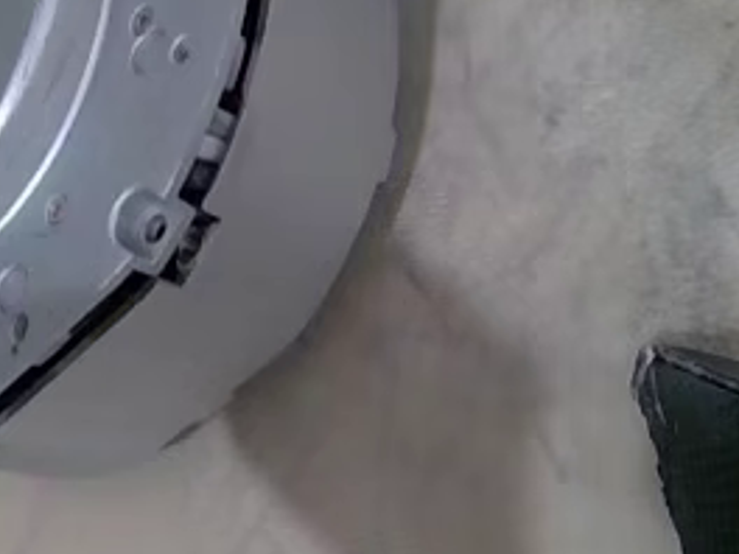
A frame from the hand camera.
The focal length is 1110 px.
The distance separating the motor housing at [295, 57] and the spot at [499, 309] is roughly 3 centimeters.
The vector from the spot at [415, 493] to the spot at [160, 471] has a length of 4 centimeters.
Looking through the camera, the spot at [449, 337] is about 12 centimeters away.
The camera sees the motor housing at [295, 57] at a depth of 11 centimeters.
The segment joining the spot at [449, 337] and the spot at [499, 527] has a length of 2 centimeters.
The vector from the spot at [485, 323] to the spot at [158, 110] has a length of 4 centimeters.
Between the spot at [158, 110] and the spot at [160, 471], the nearer to the camera turns out to be the spot at [158, 110].
